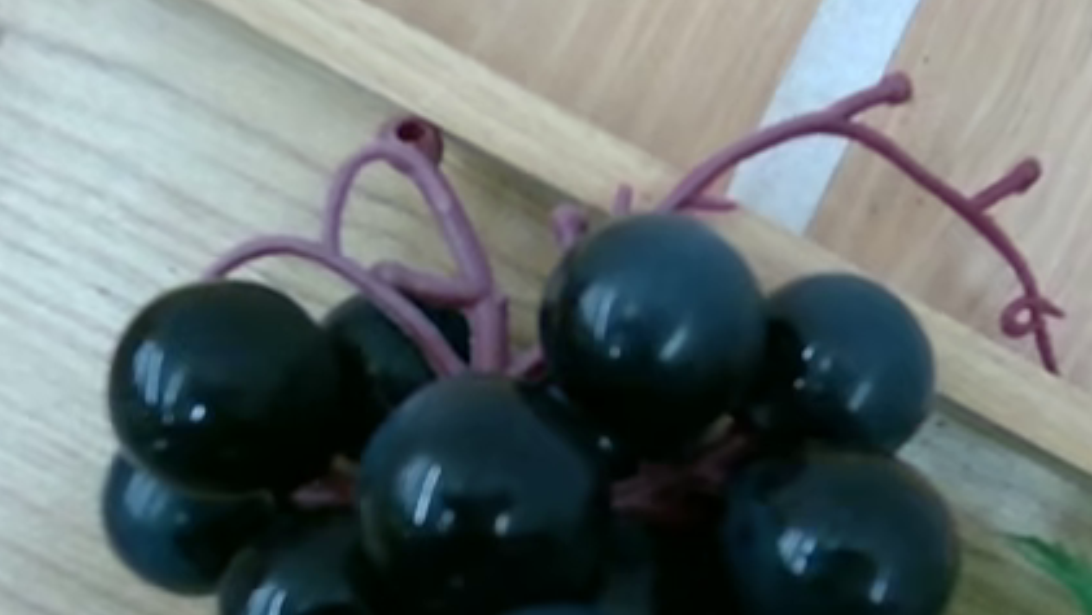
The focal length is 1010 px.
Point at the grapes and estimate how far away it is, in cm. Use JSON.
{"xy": [530, 509], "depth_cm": 7.6}
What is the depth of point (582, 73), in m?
0.133
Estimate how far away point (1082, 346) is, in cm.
13.9
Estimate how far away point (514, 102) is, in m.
0.111
